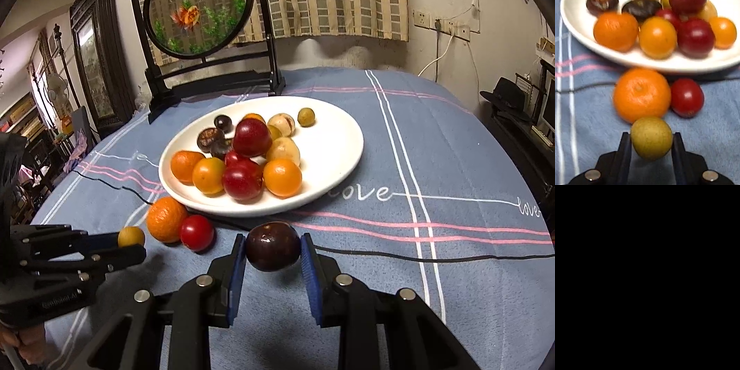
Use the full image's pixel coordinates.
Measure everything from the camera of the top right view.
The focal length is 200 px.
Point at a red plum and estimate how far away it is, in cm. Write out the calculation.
Pixel: (687, 97)
Edge pixels: (687, 78), (687, 118)
Span in the image = 118 - 78 = 40 px
Physical span ~ 3.3 cm
Depth = focal length * physical span / span in the image = 200 * 3.3 / 40 = 16.5 cm
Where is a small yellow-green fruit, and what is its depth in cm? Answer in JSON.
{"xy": [651, 138], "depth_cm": 10.9}
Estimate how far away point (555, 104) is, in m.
0.163
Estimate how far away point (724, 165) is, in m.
0.148
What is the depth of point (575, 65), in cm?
18.9
